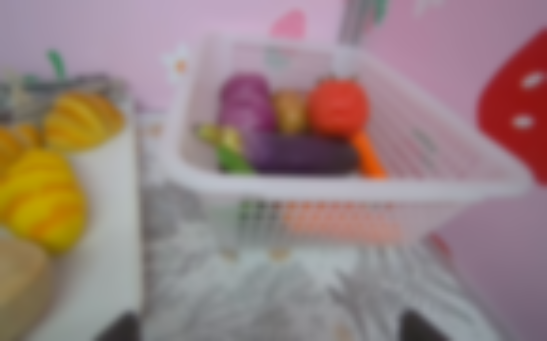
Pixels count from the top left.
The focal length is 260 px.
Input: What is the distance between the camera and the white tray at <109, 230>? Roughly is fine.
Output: 22cm
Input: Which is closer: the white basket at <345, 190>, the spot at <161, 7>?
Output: the white basket at <345, 190>
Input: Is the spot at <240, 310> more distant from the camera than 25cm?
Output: nope
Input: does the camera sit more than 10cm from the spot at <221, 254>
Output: yep
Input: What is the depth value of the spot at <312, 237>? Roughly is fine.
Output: 22cm
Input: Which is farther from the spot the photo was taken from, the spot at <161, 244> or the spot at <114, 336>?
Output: the spot at <161, 244>
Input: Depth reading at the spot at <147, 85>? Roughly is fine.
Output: 42cm
